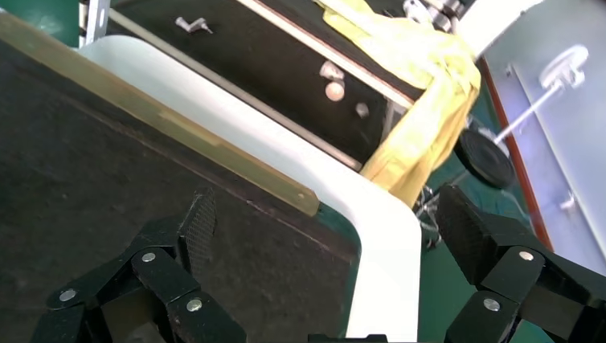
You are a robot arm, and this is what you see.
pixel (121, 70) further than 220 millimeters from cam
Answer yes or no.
Yes
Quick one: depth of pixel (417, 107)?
95.5 centimeters
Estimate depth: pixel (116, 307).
9.5 centimeters
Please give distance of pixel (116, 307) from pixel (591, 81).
385.5 centimeters
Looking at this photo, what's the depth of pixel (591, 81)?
292.6 centimeters
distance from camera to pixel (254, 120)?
55.9 centimeters
